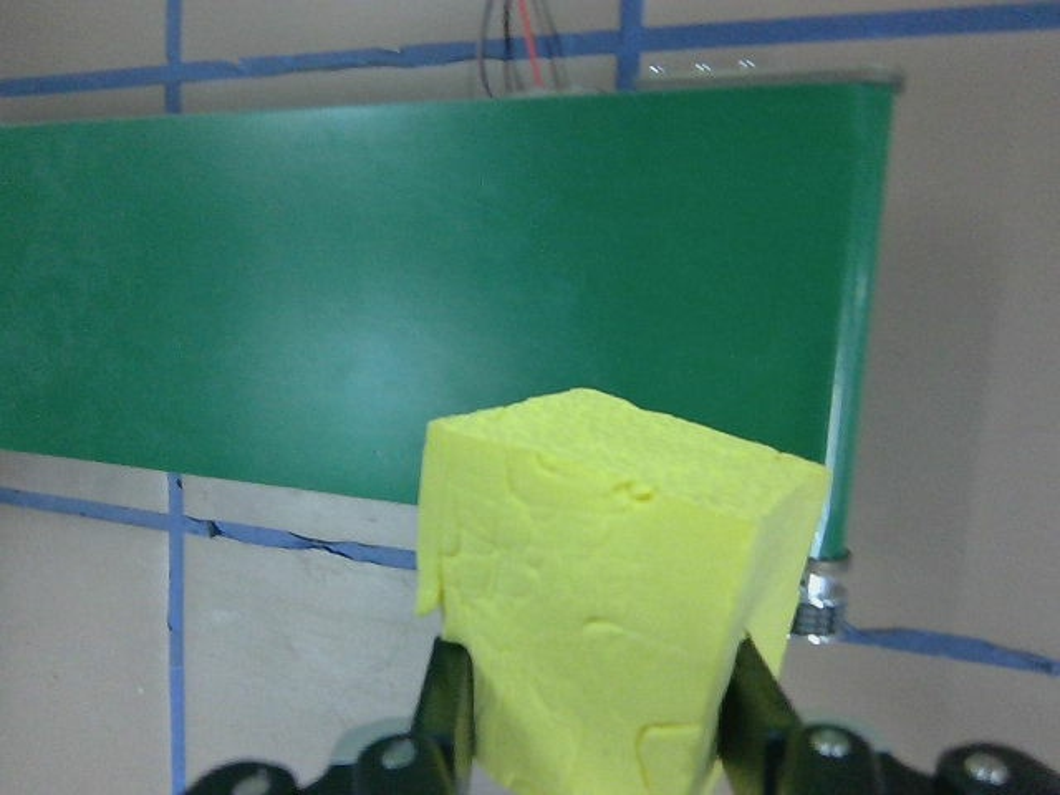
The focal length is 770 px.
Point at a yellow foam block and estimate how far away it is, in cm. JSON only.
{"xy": [608, 542], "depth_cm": 12.7}
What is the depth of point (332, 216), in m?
0.289
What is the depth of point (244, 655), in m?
0.415
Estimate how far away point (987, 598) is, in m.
0.294
